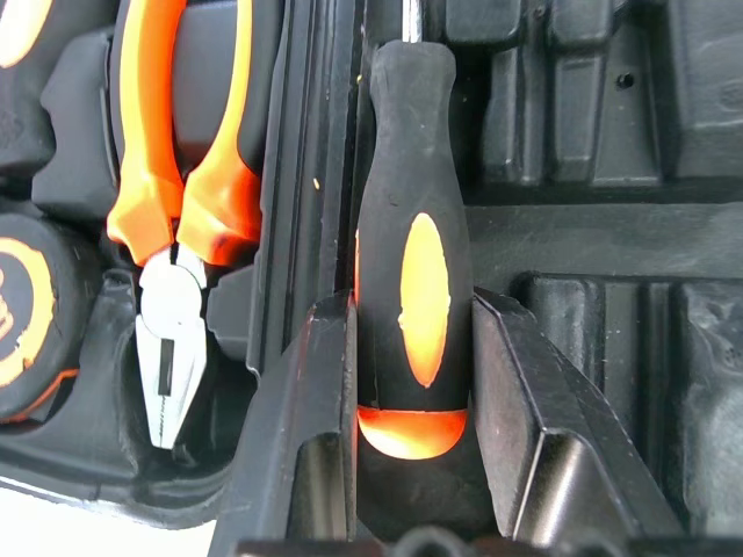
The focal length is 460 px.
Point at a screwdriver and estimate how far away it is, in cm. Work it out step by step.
Location: (411, 273)
Edges: (358, 229), (466, 229)
Apparent size = 466 − 358 = 108 px
Real size ≈ 2.0 cm
Depth = focal length × real size / apparent size = 460 × 2.0 / 108 = 8.5 cm
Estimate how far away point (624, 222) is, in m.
0.107
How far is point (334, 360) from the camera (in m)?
0.067
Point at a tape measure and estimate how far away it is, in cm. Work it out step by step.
Location: (50, 267)
Edges: (51, 223), (51, 397)
Apparent size = 397 − 223 = 174 px
Real size ≈ 5.1 cm
Depth = focal length × real size / apparent size = 460 × 5.1 / 174 = 13.5 cm
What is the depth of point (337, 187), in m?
0.105
